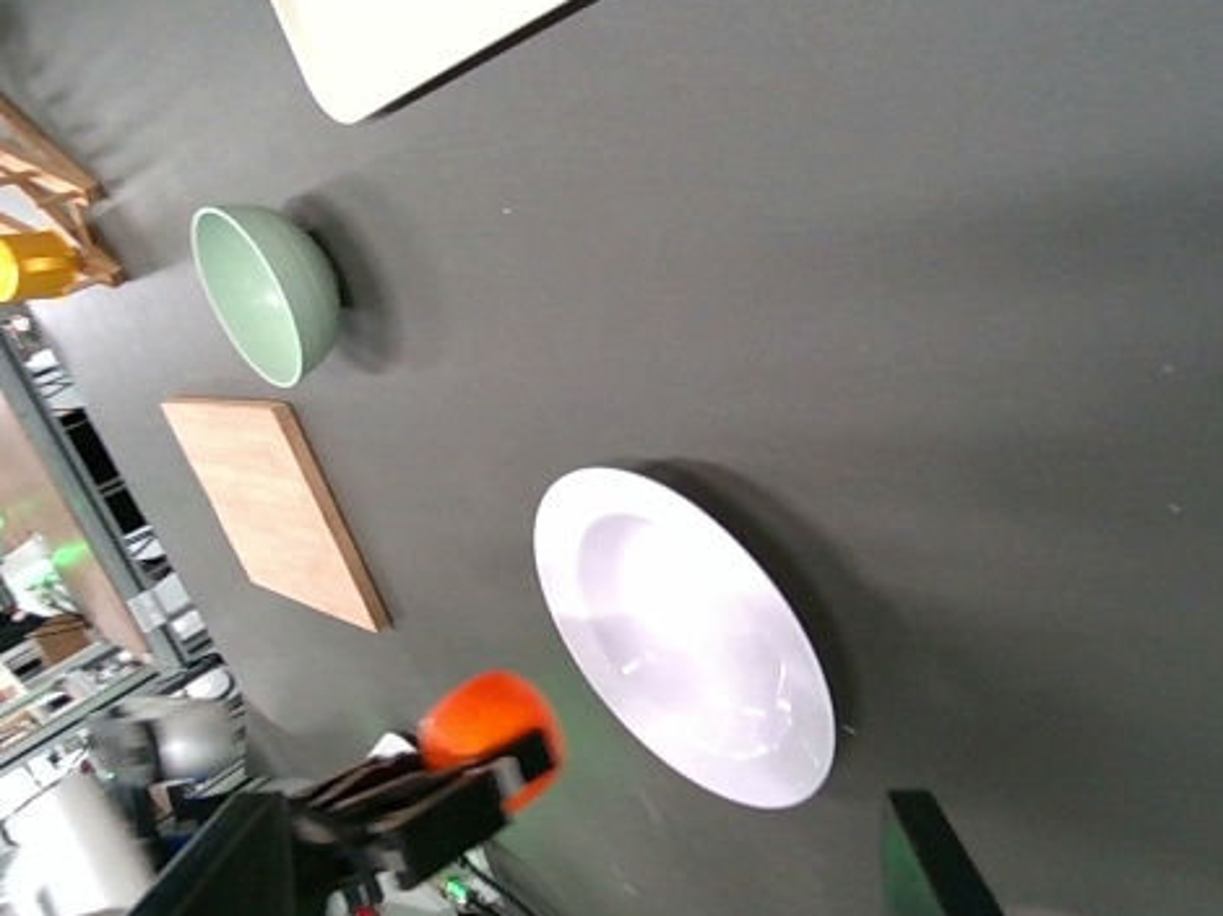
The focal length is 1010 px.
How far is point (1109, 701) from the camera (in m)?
0.411
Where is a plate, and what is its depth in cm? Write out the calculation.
Location: (690, 646)
Edges: (560, 482), (811, 795)
Apparent size = √((811 - 560)² + (795 - 482)²) = 401 px
Physical size ≈ 21.7 cm
Depth = focal length · physical size / apparent size = 1010 · 21.7 / 401 = 54.7 cm
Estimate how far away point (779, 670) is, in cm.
53.1
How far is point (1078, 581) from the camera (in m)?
0.395
